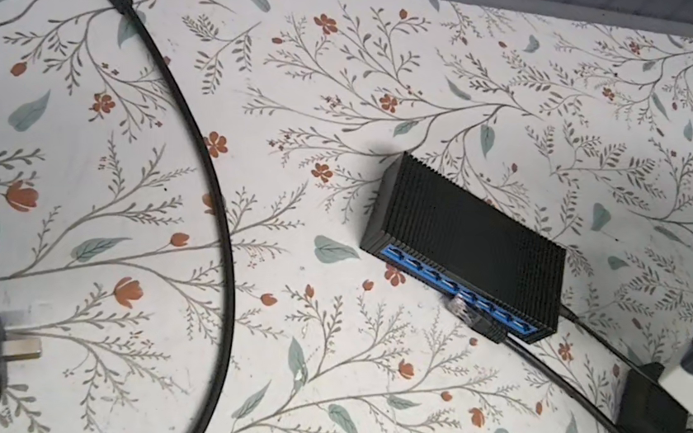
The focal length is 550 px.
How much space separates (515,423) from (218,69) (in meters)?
0.297

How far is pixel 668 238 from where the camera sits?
1.703 feet

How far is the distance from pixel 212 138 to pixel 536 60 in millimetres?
333

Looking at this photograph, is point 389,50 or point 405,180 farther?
point 389,50

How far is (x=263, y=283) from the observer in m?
0.331

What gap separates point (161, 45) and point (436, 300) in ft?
0.800

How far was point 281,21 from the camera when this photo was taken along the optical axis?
0.425m

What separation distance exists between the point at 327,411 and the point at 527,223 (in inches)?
8.90

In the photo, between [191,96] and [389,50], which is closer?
[191,96]

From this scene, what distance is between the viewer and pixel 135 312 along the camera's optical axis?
0.291 m

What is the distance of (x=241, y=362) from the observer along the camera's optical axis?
12.02 inches

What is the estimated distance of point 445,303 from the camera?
38.4 centimetres

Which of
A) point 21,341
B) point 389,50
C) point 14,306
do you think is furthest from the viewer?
point 389,50

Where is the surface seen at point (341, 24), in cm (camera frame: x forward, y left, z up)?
(45.1, 0.6, 14.0)

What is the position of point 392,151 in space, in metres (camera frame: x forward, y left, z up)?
(0.420, -0.032, 0.044)

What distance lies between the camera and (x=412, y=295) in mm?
375

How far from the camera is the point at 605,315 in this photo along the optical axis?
1.464ft

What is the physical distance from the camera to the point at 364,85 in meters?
0.435

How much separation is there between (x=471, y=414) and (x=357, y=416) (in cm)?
8.1

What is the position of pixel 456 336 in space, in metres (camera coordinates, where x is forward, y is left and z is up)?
(0.377, -0.072, -0.076)

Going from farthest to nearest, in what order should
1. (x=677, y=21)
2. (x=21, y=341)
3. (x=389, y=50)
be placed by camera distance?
(x=677, y=21) → (x=389, y=50) → (x=21, y=341)

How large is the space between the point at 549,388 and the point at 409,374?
0.112 metres
